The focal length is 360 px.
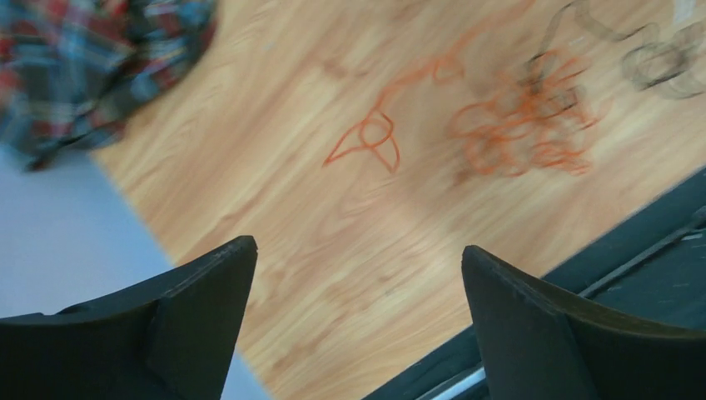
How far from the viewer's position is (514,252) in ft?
1.08

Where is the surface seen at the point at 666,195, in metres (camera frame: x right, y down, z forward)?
(0.251, -0.007, 0.290)

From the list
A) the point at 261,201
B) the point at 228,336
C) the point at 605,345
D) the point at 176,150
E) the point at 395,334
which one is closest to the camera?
the point at 605,345

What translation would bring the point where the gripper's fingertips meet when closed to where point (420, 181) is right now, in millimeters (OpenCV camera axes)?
(60, -40, 201)

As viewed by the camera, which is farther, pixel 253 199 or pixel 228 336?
pixel 253 199

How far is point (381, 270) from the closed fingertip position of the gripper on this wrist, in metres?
0.23

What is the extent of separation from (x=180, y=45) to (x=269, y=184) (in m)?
0.18

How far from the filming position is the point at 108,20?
397 mm

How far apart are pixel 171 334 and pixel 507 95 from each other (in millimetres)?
318

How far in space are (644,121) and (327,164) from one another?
0.921 ft

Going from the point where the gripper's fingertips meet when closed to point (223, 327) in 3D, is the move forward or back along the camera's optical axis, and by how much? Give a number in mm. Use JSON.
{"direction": "back", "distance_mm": 33}

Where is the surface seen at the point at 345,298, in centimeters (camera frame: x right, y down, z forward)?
(-1.5, 10.3, 39.0)

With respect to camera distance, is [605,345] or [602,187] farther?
[602,187]

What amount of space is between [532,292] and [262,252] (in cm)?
36.3

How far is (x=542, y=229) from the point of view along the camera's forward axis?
32.0 cm

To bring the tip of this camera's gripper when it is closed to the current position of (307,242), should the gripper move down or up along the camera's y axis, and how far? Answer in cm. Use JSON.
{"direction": "down", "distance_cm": 2.5}

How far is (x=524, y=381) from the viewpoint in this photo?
91 mm

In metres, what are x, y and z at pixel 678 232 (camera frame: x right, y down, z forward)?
(0.261, 0.024, 0.290)

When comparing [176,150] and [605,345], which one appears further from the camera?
[176,150]

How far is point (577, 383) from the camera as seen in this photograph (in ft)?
0.23

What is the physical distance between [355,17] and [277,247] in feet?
0.84

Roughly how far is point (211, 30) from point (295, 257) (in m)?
0.27

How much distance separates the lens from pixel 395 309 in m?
0.37

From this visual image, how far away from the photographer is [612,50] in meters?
0.29

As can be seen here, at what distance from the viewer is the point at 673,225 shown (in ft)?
0.95

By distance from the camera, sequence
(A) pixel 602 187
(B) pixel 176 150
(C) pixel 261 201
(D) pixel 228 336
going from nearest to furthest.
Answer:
(D) pixel 228 336, (A) pixel 602 187, (C) pixel 261 201, (B) pixel 176 150

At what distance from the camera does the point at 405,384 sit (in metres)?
0.39
